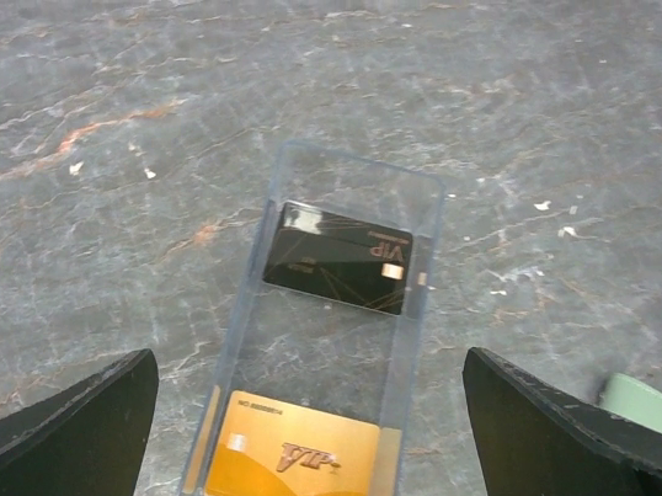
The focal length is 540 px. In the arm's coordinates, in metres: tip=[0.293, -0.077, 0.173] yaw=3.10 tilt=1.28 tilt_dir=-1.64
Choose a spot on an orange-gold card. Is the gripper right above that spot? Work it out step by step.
Orange-gold card: pixel (292, 459)
Where the gripper would land: (287, 441)
Gap right in the picture ≈ 0.002 m
Gap up in the picture ≈ -0.009 m
Picture right, in the arm's axes = (cos(yaw), sin(yaw)) = (cos(3.10), sin(3.10)) = (-0.999, 0.042)
Picture up, in the arm's axes = (-sin(yaw), cos(yaw)) = (-0.042, -0.999)
Move = gap right * picture right + gap up * picture up = 0.002 * (-0.999, 0.042) + (-0.009) * (-0.042, -0.999) = (-0.002, 0.009) m
Goal = tip + move = (0.293, -0.077) + (-0.002, 0.009) = (0.291, -0.068) m
Distance to move = sqrt((-0.002)^2 + 0.009^2) = 0.009 m
Lined up (within 0.02 m)? 0.009 < 0.02, so yes
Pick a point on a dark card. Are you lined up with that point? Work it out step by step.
Dark card: pixel (338, 257)
Where the gripper would land: (287, 441)
Gap right in the picture ≈ 0.028 m
Gap up in the picture ≈ 0.109 m
Picture right, in the arm's axes = (cos(yaw), sin(yaw)) = (cos(3.10), sin(3.10)) = (-0.999, 0.042)
Picture up, in the arm's axes = (-sin(yaw), cos(yaw)) = (-0.042, -0.999)
Move = gap right * picture right + gap up * picture up = 0.028 * (-0.999, 0.042) + 0.109 * (-0.042, -0.999) = (-0.033, -0.108) m
Goal = tip + move = (0.293, -0.077) + (-0.033, -0.108) = (0.260, -0.185) m
Distance to move = sqrt((-0.033)^2 + (-0.108)^2) = 0.113 m
Lined up (within 0.02 m)? 0.113 >= 0.02, so no
